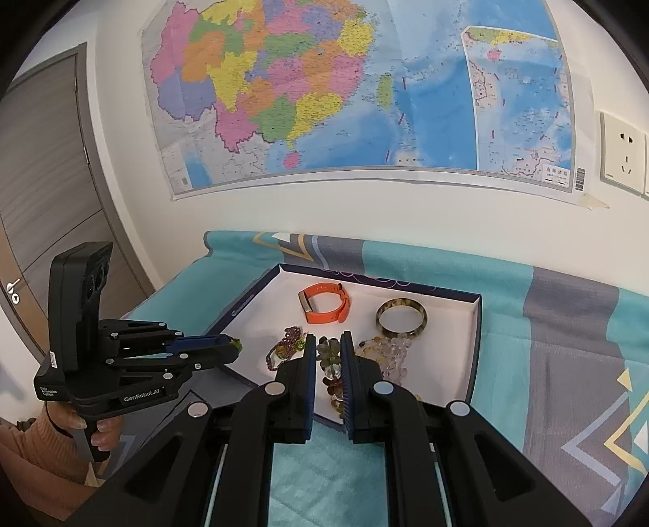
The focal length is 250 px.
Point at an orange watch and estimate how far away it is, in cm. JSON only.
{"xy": [314, 317], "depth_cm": 29.7}
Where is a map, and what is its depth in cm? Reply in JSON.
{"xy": [260, 90], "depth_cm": 30.6}
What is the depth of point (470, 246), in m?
0.295
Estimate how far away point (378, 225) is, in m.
0.356
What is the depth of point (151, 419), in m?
0.213
